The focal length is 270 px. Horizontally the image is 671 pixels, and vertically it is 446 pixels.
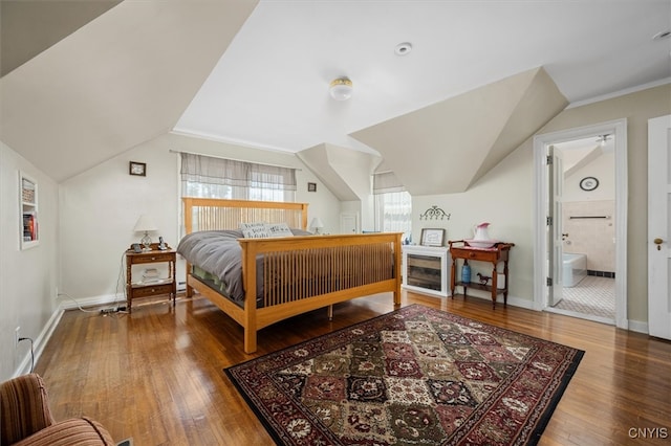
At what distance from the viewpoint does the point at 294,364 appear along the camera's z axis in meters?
1.98

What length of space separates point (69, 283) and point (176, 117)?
236cm

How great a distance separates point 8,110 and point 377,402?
2.55 meters

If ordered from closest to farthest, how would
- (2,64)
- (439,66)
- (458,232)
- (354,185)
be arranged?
(2,64), (439,66), (458,232), (354,185)

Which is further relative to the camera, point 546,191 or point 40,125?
point 546,191

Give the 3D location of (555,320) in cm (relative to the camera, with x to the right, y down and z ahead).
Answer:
(235, 105, 288)

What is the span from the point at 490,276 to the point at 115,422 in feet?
12.9

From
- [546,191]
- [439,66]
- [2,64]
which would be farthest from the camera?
[546,191]

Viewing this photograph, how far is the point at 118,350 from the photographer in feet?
7.23

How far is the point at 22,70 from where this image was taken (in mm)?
1216

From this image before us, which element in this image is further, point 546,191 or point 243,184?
point 243,184

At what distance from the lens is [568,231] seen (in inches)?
220

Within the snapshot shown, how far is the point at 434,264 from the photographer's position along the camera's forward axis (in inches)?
158

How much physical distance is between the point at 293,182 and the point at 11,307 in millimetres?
3998

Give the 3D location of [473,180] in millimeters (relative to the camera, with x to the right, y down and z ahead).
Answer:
(1885, -581, 3684)

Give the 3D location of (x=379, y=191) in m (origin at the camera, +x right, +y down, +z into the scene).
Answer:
(0.89, -0.65, 5.49)

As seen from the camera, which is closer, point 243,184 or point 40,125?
point 40,125

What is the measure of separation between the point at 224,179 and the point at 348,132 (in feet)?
7.01

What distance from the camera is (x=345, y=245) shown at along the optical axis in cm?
297

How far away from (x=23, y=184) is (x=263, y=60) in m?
1.99

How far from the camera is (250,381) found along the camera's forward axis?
1776 millimetres

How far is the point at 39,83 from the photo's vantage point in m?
1.35

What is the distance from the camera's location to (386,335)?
2473mm
